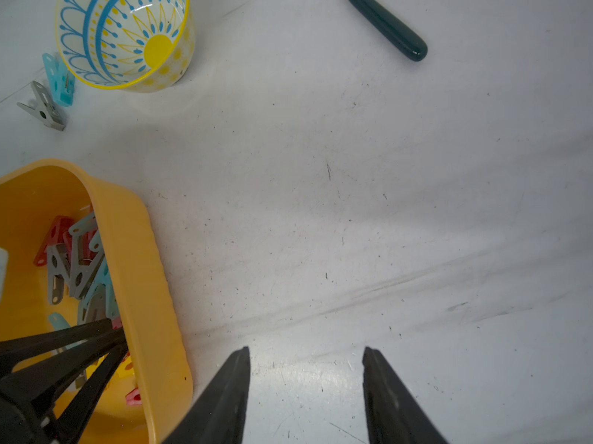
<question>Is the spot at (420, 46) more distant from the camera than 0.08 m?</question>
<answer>Yes</answer>
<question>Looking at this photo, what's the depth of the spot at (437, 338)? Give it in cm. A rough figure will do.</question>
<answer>20 cm</answer>
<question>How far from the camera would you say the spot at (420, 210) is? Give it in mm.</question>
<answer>204 mm</answer>
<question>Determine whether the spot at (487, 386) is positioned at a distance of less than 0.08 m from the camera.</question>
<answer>No</answer>
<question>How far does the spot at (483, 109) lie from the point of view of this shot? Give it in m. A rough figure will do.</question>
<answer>0.20 m</answer>
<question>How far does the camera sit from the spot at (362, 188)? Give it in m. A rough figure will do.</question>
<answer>0.21 m</answer>
